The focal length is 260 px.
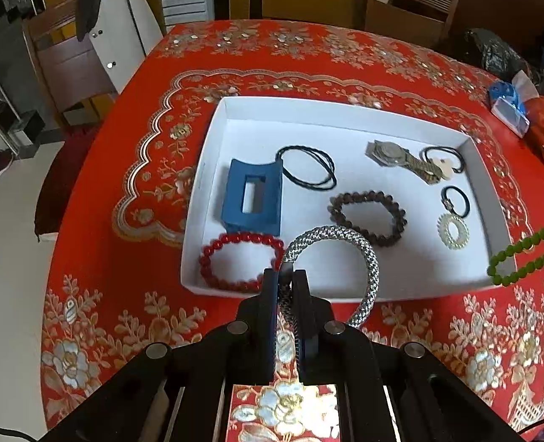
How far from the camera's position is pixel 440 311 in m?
0.203

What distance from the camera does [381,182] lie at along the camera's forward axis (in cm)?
25.9

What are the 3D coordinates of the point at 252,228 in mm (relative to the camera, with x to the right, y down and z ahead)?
(-15, 6, 206)

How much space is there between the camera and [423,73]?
39.4cm

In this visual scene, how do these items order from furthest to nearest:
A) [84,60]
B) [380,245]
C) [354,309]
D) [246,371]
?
[84,60]
[380,245]
[354,309]
[246,371]

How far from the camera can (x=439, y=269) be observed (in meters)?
0.219

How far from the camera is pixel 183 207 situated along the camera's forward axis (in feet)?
0.782

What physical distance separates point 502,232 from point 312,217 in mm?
234

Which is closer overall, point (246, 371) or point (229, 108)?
point (246, 371)

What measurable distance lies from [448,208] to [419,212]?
46 millimetres

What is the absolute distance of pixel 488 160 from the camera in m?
0.301

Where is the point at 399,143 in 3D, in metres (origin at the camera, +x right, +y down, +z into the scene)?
(0.160, -0.097, 0.289)

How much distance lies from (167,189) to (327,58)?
0.340 metres

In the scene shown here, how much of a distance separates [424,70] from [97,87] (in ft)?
3.035

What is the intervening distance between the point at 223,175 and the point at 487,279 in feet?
1.036

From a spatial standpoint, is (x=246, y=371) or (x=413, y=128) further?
(x=413, y=128)

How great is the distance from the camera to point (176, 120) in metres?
0.290

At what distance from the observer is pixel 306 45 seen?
0.392 meters

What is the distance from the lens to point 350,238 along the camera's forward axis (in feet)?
0.444

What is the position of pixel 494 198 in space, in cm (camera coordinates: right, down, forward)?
(27.2, -2.6, 23.2)

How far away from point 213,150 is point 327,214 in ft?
0.422

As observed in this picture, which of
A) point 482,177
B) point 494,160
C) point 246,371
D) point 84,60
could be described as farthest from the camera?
point 84,60

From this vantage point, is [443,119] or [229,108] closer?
[229,108]
